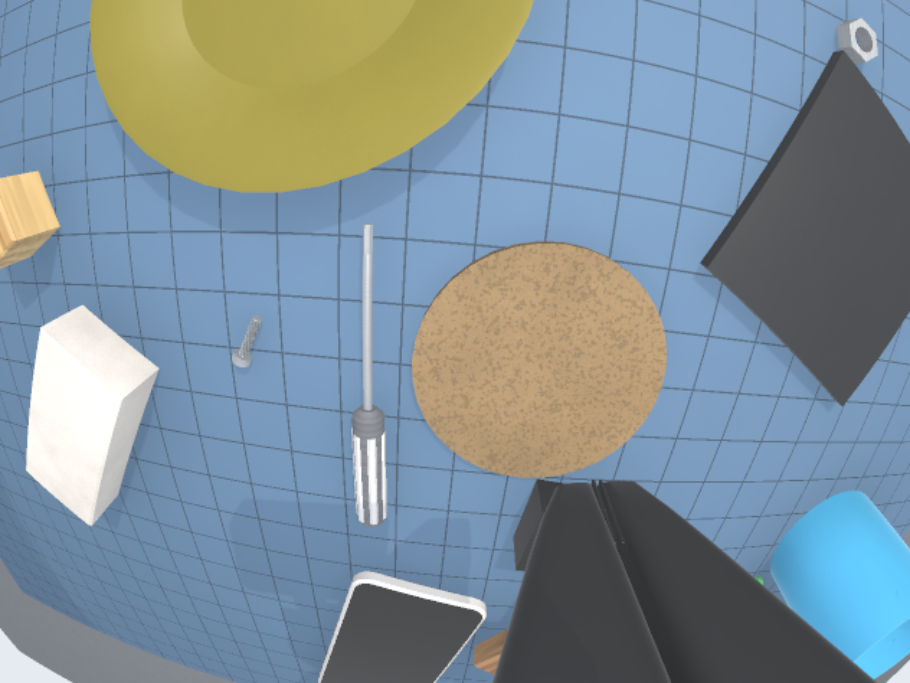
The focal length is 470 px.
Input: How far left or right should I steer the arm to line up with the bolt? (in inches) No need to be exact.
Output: Left 4 inches
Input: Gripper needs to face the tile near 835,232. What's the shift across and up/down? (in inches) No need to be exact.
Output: Right 5 inches and up 2 inches
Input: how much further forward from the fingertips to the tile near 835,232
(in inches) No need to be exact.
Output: 3 inches
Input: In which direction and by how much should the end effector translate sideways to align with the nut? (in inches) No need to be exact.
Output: Right 5 inches
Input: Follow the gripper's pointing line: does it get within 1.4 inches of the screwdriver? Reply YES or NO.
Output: NO
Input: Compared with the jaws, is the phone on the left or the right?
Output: Left
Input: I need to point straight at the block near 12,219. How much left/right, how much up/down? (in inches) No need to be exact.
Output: Left 8 inches and up 2 inches
